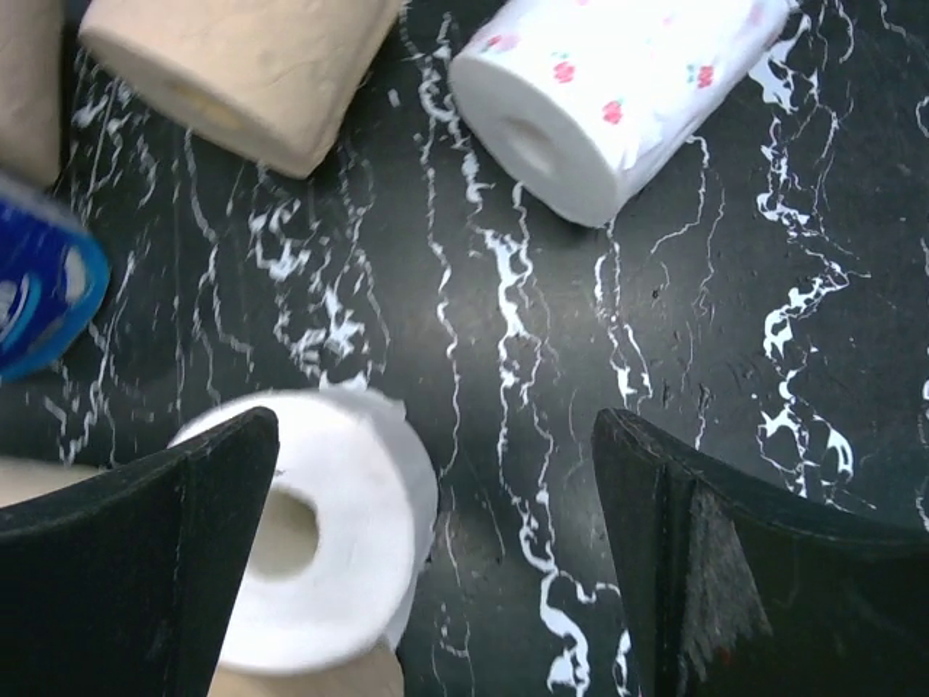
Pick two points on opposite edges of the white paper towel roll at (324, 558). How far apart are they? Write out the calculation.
True span ~ 10.5 cm
Edge pixels: (291, 393), (345, 659)
Span in the image = sqrt((345 - 291)**2 + (659 - 393)**2) = 271 px
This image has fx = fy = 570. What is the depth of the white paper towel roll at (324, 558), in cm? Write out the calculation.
Depth = focal length * true span / span in the image = 570 * 10.5 / 271 = 22.1 cm
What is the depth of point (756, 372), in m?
0.320
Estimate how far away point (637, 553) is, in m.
0.114
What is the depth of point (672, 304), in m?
0.324
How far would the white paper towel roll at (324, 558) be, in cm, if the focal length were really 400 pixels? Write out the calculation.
Depth = focal length * true span / span in the image = 400 * 10.5 / 271 = 15.5 cm
